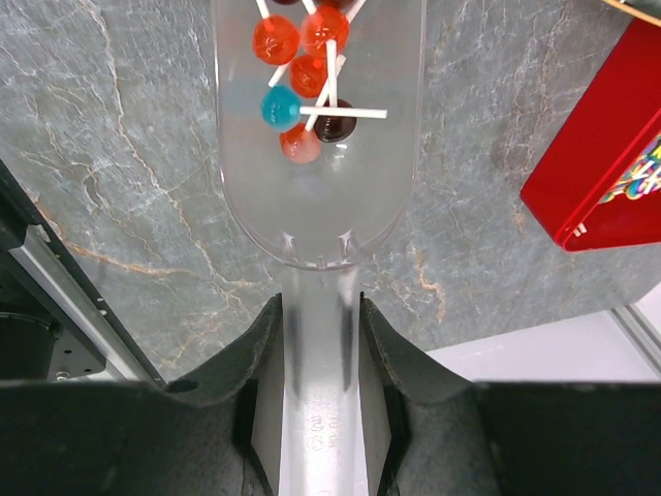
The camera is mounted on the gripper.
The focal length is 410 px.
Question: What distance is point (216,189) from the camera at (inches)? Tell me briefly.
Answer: The depth of point (216,189) is 10.4 in.

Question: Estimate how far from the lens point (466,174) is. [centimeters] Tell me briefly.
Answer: The depth of point (466,174) is 31.0 cm.

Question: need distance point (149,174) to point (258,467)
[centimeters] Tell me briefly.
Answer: A string stretched from point (149,174) to point (258,467) would measure 21.2 cm.

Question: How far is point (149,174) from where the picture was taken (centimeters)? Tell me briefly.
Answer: The range from the camera to point (149,174) is 24.2 cm.

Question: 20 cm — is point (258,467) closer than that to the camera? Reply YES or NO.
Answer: YES.

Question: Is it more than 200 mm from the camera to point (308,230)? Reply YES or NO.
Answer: NO.

